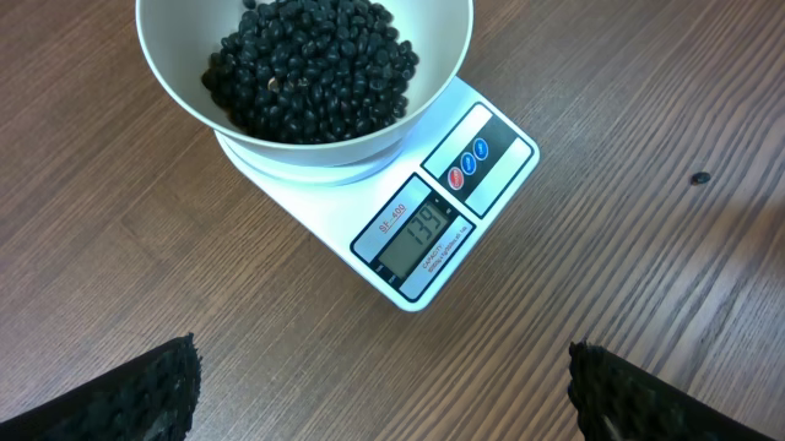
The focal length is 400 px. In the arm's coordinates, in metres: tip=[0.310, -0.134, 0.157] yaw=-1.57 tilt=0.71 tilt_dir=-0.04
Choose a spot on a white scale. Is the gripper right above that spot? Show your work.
White scale: at (401, 208)
Where the gripper would land: (381, 339)
Gap right in the picture ~ 0.011 m
Gap up in the picture ~ 0.084 m
Picture right, in the arm's axes = (cos(yaw), sin(yaw)) = (cos(-1.57), sin(-1.57)) = (0.001, -1.000)
Picture up, in the arm's axes = (-sin(yaw), cos(yaw)) = (1.000, 0.001)
Move = gap right * picture right + gap up * picture up = 0.011 * (0.001, -1.000) + 0.084 * (1.000, 0.001) = (0.084, -0.011) m
Goal = tip + move = (0.310, -0.134) + (0.084, -0.011) = (0.394, -0.145) m
Distance to move = sqrt(0.084**2 + (-0.011)**2) = 0.085 m
Lined up (within 0.02 m)? 0.085 >= 0.02, so no
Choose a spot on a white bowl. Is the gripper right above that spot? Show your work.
White bowl: at (184, 26)
Where the gripper would land: (381, 339)
Gap right in the picture ~ -0.115 m
Gap up in the picture ~ 0.169 m
Picture right, in the arm's axes = (cos(yaw), sin(yaw)) = (cos(-1.57), sin(-1.57)) = (0.001, -1.000)
Picture up, in the arm's axes = (-sin(yaw), cos(yaw)) = (1.000, 0.001)
Move = gap right * picture right + gap up * picture up = -0.115 * (0.001, -1.000) + 0.169 * (1.000, 0.001) = (0.169, 0.115) m
Goal = tip + move = (0.310, -0.134) + (0.169, 0.115) = (0.479, -0.019) m
Distance to move = sqrt(0.169**2 + 0.115**2) = 0.204 m
Lined up (within 0.02 m)? 0.204 >= 0.02, so no
